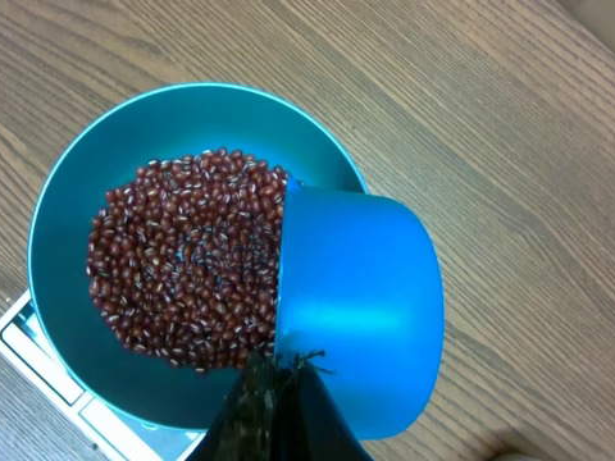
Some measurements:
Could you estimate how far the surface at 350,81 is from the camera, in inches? around 12.6 inches
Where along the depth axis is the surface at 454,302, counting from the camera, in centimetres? around 31.6 centimetres
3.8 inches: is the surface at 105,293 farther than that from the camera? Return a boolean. true
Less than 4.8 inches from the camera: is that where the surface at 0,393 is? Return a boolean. false
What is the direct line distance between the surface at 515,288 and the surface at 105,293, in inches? around 11.3 inches
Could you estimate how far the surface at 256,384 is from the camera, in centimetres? around 7.6 centimetres
